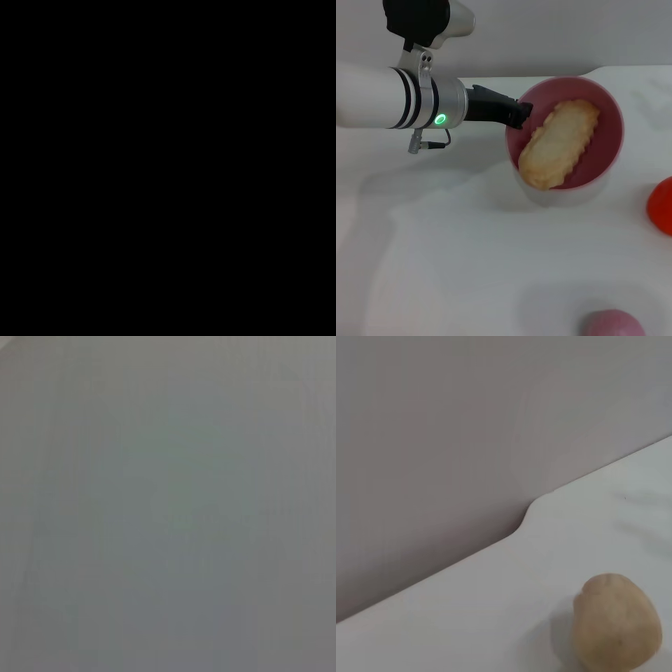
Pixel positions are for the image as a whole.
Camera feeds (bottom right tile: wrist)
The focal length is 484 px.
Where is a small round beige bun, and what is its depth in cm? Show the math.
Location: (617, 621)
Edges: (572, 622), (660, 622)
Size in the image = 660 − 572 = 88 px
Real size ≈ 5.5 cm
Depth = focal length × real size / size in the image = 484 × 5.5 / 88 = 30.2 cm
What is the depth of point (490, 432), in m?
0.359
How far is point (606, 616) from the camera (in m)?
0.295
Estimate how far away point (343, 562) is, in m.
0.326
